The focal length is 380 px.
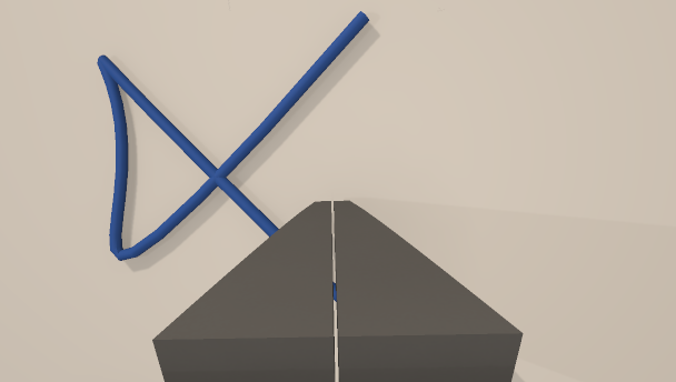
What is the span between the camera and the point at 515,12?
0.134 meters

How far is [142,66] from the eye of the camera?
16.4 centimetres

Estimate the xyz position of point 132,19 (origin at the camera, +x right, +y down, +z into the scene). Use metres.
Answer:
(-0.092, -0.077, 0.165)

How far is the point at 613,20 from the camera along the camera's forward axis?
0.422 ft

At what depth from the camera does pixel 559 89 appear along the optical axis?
0.132 metres

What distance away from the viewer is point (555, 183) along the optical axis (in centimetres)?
13.3

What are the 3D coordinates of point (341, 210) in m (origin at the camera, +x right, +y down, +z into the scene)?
(0.001, 0.007, 0.129)

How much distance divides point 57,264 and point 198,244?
0.076 metres

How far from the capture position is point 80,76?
0.559ft

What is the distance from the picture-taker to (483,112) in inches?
5.39

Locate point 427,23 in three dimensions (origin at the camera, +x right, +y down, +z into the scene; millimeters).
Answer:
(33, -62, 140)

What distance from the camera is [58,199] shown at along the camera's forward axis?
174mm

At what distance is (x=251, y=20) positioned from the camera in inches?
6.05

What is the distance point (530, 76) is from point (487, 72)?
14mm
